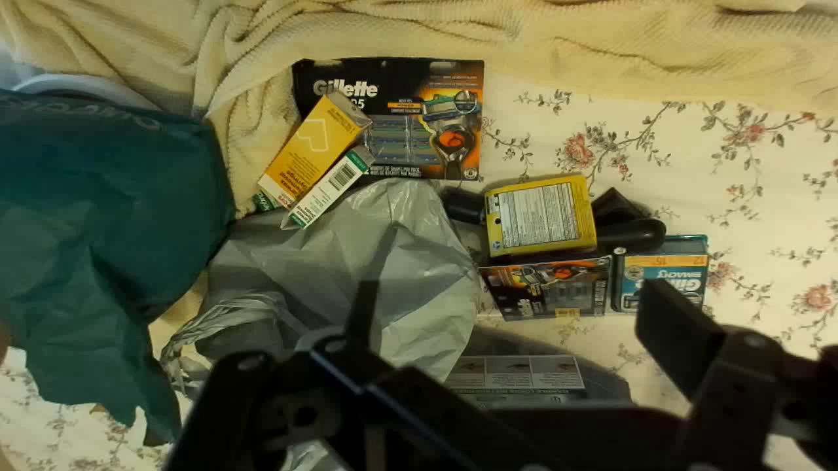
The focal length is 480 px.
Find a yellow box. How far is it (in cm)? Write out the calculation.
Position in the image: (336, 122)
Opposite edges: (268, 195), (352, 103)
Size in pixels = √((352 - 268)² + (195 - 103)²) = 125 px
True size ≈ 13.4 cm
Depth = focal length · true size / size in pixels = 480 · 13.4 / 125 = 51.5 cm
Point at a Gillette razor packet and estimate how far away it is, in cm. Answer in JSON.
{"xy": [417, 95], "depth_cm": 50.0}
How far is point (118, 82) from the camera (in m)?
0.489
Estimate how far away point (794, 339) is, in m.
0.589
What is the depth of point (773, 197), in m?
0.514
